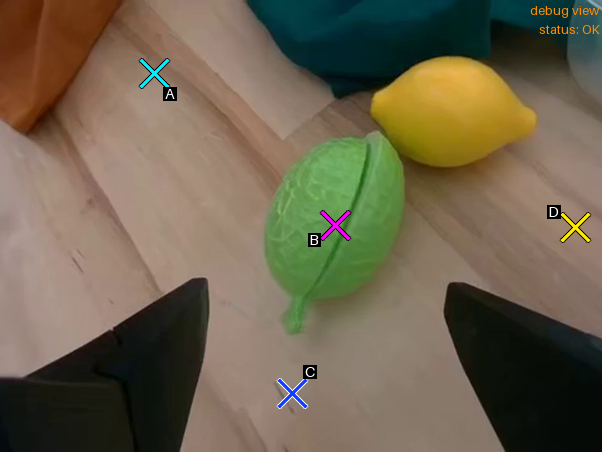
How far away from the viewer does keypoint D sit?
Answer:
16.9 centimetres, roughly.
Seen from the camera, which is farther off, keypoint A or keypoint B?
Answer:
Keypoint A is deeper.
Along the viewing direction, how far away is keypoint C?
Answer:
The depth is 16.3 centimetres.
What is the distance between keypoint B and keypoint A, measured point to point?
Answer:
17.9 centimetres
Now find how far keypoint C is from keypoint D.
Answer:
About 13.3 centimetres apart.
